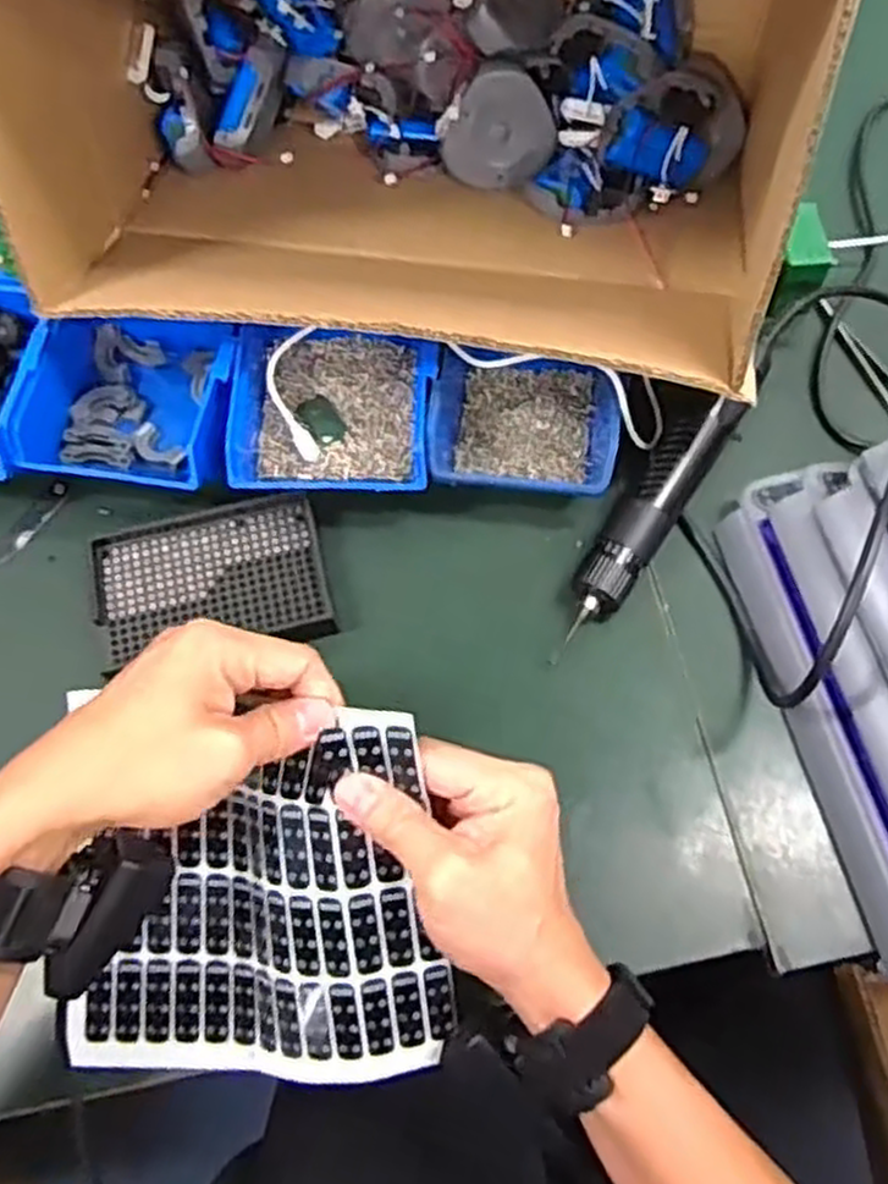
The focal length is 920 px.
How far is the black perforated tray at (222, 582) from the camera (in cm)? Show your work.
Edge pixels: (95, 606), (325, 565)
True size ≈ 13.9 cm
Apparent size = √((325 - 95)² + (606 - 565)²) = 234 px
Depth = focal length × true size / apparent size = 920 × 13.9 / 234 = 54.6 cm
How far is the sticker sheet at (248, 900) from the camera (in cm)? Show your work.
Edge pixels: (64, 1009), (455, 1007)
True size ≈ 19.0 cm
Apparent size = √((455 - 64)² + (1009 - 1007)²) = 391 px
Depth = focal length × true size / apparent size = 920 × 19.0 / 391 = 44.7 cm
